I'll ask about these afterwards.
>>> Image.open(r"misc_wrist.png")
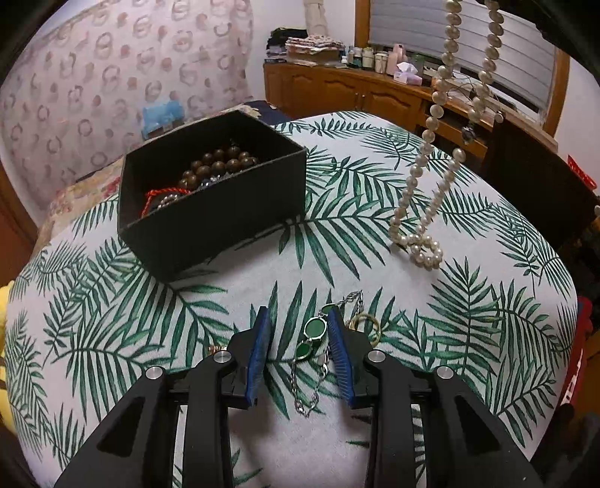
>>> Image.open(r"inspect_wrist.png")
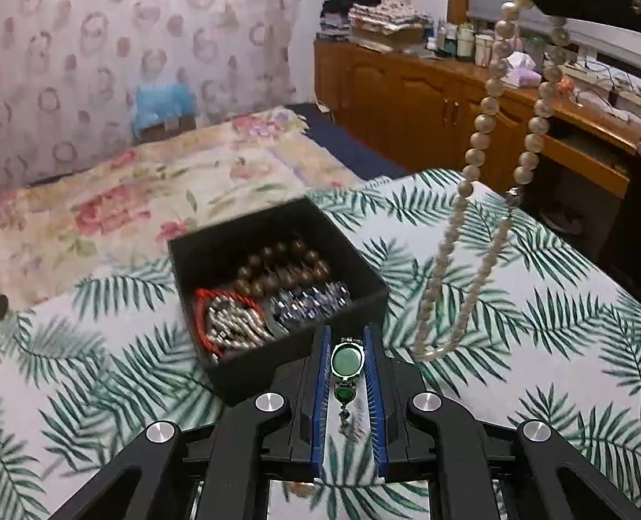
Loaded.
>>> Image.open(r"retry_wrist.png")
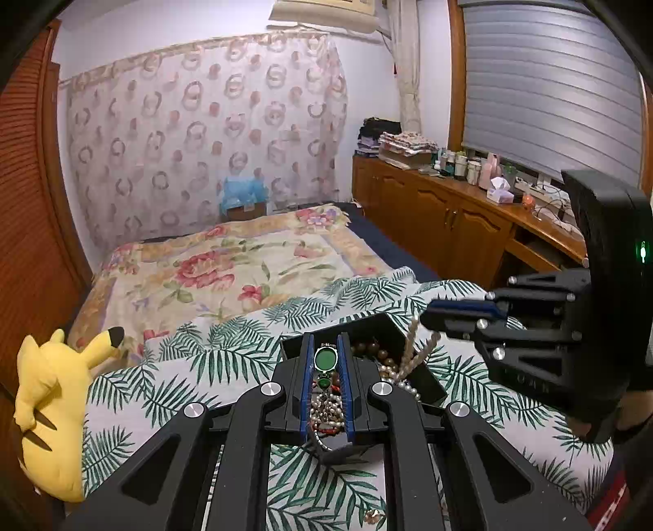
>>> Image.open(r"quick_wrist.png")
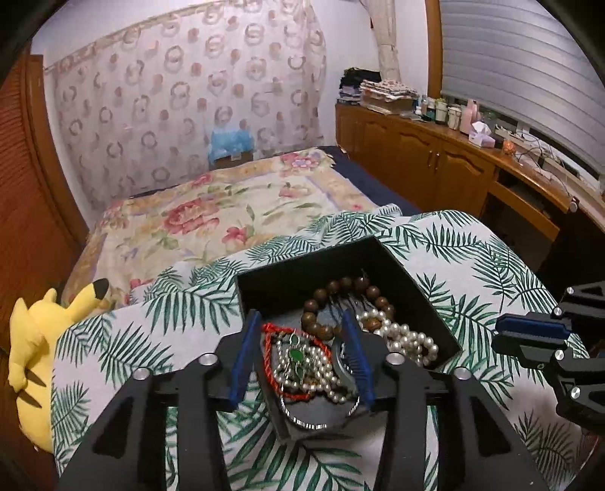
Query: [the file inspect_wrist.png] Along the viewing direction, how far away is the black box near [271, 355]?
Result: ~20.7 centimetres
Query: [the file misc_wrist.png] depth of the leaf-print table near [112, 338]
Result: ~11.6 centimetres
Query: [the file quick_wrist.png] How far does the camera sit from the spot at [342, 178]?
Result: ~105.7 centimetres
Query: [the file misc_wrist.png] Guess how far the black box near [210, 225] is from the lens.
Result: ~13.8 centimetres
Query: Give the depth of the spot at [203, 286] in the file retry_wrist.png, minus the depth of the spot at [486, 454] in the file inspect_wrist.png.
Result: 80.9 centimetres
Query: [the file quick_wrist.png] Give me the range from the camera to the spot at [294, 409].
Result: ~14.9 centimetres
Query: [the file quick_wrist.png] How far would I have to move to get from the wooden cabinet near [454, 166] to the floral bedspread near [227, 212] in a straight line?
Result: ~117.8 centimetres
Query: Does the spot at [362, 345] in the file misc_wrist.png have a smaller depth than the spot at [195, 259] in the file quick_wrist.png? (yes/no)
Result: Yes
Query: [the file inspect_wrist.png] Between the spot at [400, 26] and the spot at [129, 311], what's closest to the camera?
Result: The spot at [129, 311]
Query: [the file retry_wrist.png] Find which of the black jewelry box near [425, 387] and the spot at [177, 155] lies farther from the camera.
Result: The spot at [177, 155]
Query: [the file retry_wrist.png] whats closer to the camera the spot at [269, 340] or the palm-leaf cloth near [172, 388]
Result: The palm-leaf cloth near [172, 388]
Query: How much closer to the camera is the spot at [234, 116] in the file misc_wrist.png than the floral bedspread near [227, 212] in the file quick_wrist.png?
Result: 69.7 centimetres
